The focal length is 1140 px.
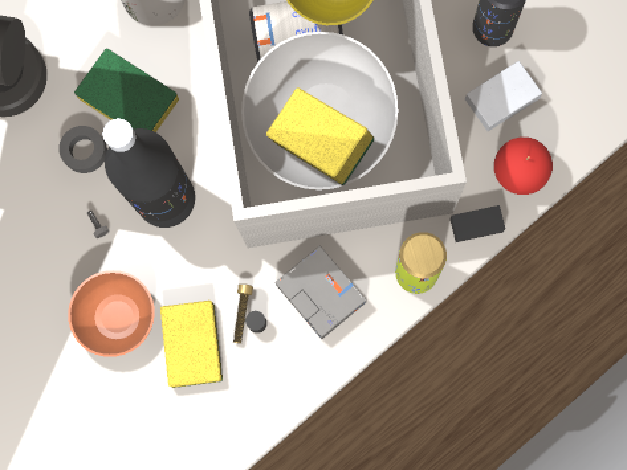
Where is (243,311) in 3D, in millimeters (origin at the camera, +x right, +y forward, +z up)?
(-86, 1397, -94)

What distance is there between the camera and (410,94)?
145.2cm

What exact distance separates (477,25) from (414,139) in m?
0.161

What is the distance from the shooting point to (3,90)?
56.33 inches

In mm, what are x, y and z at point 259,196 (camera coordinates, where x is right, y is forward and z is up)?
(-68, 1433, 48)

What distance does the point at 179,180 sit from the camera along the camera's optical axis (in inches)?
51.60

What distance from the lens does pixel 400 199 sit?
1.290 metres

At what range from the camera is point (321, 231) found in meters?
1.395

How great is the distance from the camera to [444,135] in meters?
1.276

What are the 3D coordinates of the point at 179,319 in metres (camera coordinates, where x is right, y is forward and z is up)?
(-0.163, 1.384, -0.103)

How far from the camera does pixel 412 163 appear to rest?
4.708 feet

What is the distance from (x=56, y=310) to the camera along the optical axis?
4.650ft

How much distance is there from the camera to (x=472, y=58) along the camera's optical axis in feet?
4.794

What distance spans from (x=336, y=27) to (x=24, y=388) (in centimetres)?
58.7
